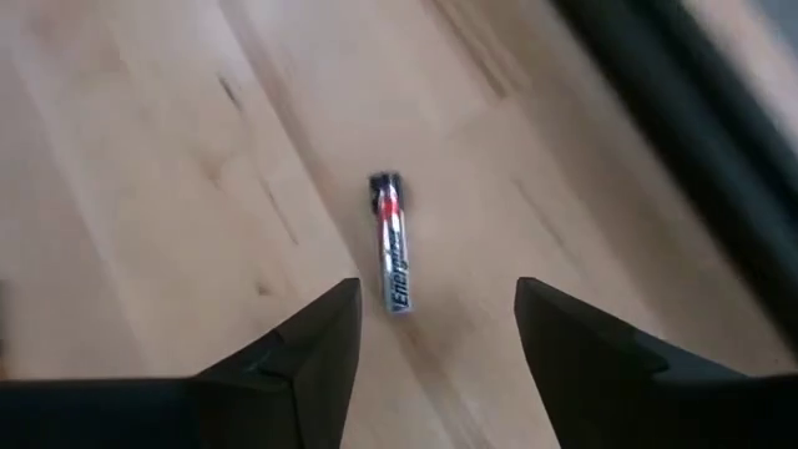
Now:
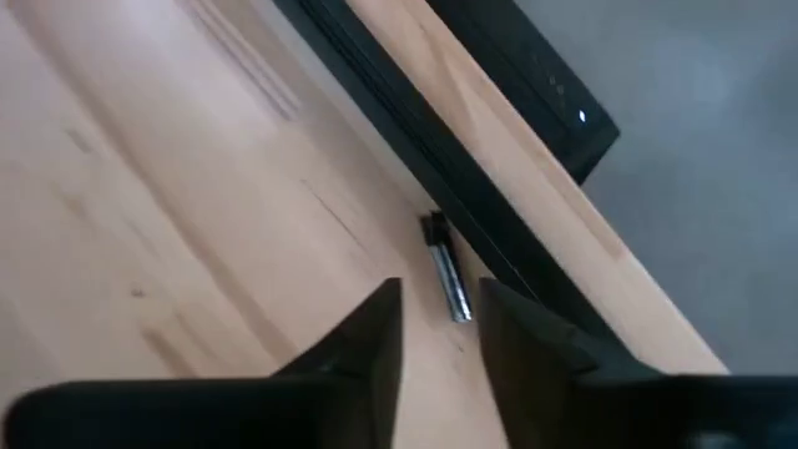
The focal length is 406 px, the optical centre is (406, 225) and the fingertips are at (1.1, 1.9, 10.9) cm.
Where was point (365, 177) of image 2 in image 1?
[603, 181]
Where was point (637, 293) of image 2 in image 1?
out of view
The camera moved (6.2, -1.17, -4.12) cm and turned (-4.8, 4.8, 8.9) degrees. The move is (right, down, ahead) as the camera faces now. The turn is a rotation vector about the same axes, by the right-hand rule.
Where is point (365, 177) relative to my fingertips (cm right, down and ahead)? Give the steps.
Match in image 1: (603, 181)
Lens distortion: small
Without the rotation = (603, 181) rotated by (4.8, -4.8, -8.9) degrees = (554, 122)
Disparity in x = 554 - 365 = 189 px
Pixels from centre = 554 - 406 = 148 px
Depth = (focal length * move right - pixels from centre * move ahead) / disparity = (406 * 6.2 - 148 * (-4.12)) / 189 = (2517.2 - (-609.76)) / 189 = 3126.96 / 189 = 16.5 cm
Right of the camera = (x - centre x) * depth / focal length = (365 - 406) * 16.5 / 406 = -1.7 cm
Down from the camera = (y - centre y) * depth / focal length = (177 - 225) * 16.5 / 406 = -2.0 cm
From the fingertips = (right, down, depth) - fingertips = (-1.7, -2.0, 16.5) - (1.1, 1.9, 10.9) = (-2.8, -3.9, 5.6) cm
Would closing now pinch that exact spot? no
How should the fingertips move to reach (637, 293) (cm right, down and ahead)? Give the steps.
Match in image 1: out of view, so can't triangulate
Estimated depth ~ 14.3 cm
Right of the camera = (x - centre x) * depth / focal length = (637 - 406) * 14.3 / 406 = 8.1 cm
Down from the camera = (y - centre y) * depth / focal length = (293 - 225) * 14.3 / 406 = 2.4 cm
From the fingertips = (right, down, depth) - fingertips = (8.1, 2.4, 14.3) - (1.1, 1.9, 10.9) = (7.0, 0.5, 3.4) cm
Would closing now pinch that exact spot? no
